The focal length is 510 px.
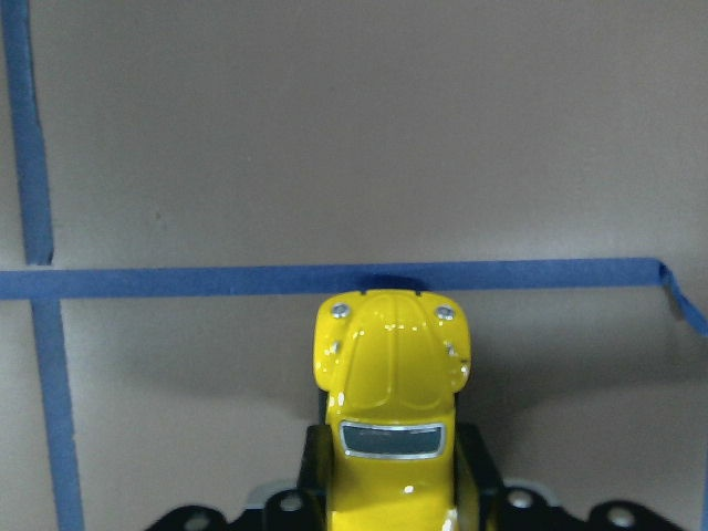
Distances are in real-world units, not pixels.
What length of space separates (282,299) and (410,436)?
0.225 feet

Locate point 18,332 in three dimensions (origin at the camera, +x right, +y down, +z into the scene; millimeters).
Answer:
(-123, 24, 184)

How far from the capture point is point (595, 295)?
0.603ft

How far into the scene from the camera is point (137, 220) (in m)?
0.179

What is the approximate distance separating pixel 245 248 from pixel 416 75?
0.084 meters

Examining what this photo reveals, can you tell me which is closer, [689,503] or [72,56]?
[72,56]

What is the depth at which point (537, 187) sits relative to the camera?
0.586 ft

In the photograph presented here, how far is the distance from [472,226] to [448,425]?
70mm

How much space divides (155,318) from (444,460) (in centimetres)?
11.1

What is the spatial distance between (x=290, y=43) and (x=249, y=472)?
0.155 m

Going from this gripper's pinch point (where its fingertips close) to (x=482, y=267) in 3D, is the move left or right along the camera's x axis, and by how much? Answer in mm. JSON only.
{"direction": "right", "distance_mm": 32}

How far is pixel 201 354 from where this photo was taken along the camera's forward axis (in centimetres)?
18.6

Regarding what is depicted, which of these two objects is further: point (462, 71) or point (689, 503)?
point (689, 503)

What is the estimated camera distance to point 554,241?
7.14 inches

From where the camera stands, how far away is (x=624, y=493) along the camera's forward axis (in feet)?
0.638

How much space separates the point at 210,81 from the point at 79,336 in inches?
4.03

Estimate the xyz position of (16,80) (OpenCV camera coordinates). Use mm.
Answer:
(-116, -62, 172)

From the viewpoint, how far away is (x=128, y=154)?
6.94 inches

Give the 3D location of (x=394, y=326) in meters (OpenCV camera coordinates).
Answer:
(0.010, 0.018, 0.151)

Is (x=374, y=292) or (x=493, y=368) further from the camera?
(x=493, y=368)

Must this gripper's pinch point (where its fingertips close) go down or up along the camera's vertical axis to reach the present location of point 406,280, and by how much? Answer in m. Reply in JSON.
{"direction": "up", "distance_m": 0.053}

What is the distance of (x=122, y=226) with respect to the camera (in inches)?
7.07

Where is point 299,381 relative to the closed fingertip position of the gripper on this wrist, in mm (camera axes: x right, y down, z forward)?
(-34, -16, 27)

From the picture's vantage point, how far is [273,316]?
18.4 centimetres

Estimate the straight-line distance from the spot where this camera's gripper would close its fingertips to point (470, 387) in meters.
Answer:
0.043
